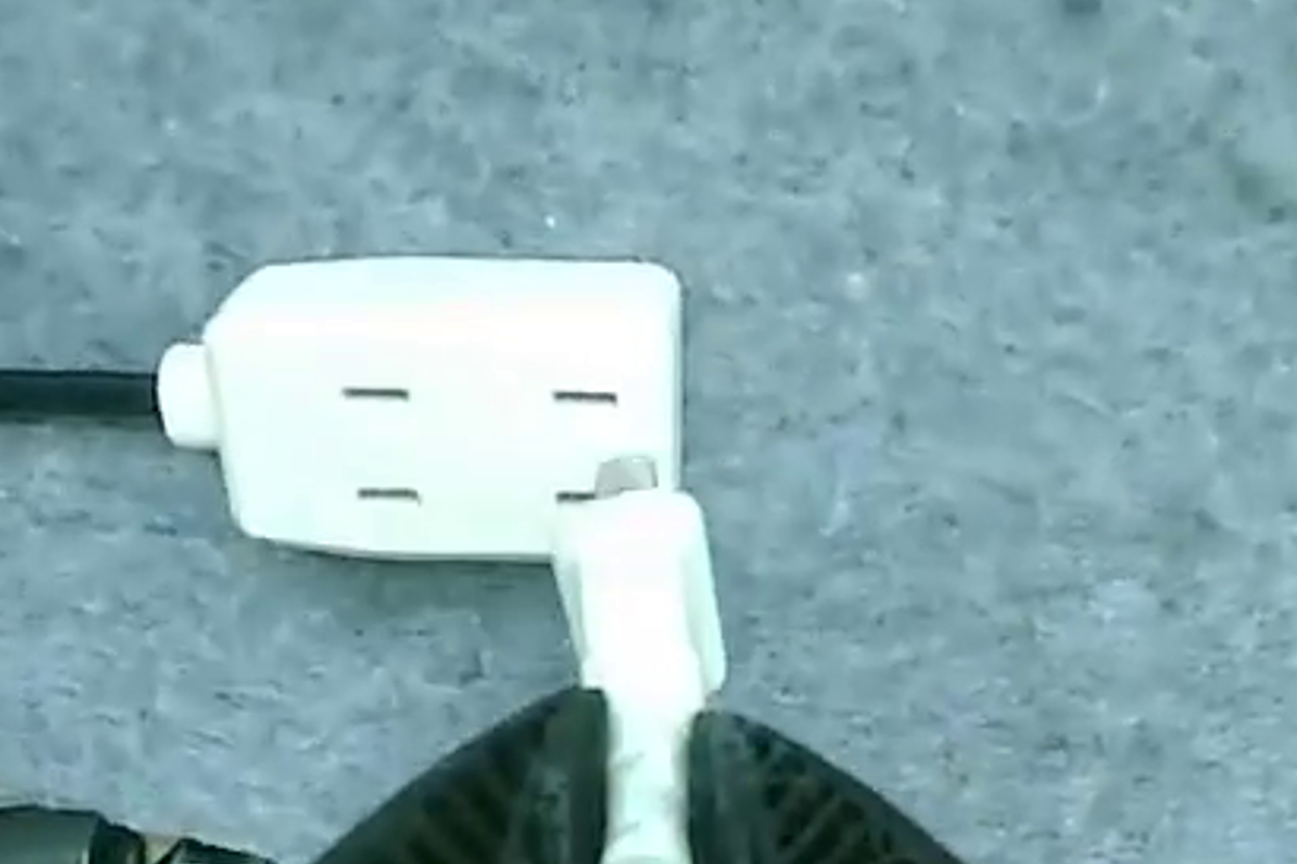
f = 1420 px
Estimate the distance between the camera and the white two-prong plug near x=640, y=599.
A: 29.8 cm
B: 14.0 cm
B
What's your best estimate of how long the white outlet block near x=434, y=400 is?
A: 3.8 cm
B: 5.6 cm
B
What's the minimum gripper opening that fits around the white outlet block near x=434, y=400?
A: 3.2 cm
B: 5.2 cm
A
